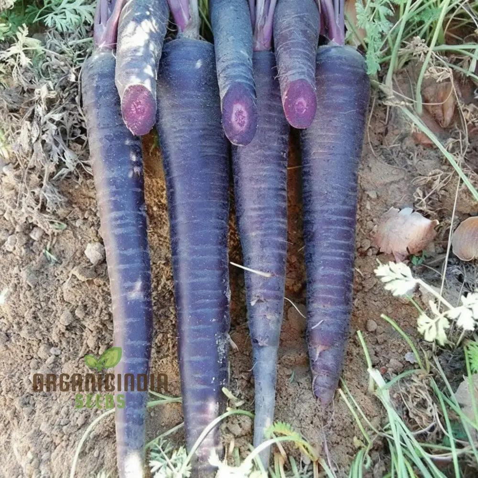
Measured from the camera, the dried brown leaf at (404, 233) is 51.1 cm away.
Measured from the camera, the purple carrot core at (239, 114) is 45.7 cm away.
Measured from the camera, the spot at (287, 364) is 50.7 cm away.
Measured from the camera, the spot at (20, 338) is 50.2 cm away.
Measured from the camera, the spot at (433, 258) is 51.9 cm away.
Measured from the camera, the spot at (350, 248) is 50.3 cm away.
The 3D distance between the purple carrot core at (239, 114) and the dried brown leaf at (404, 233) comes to 13.6 cm.
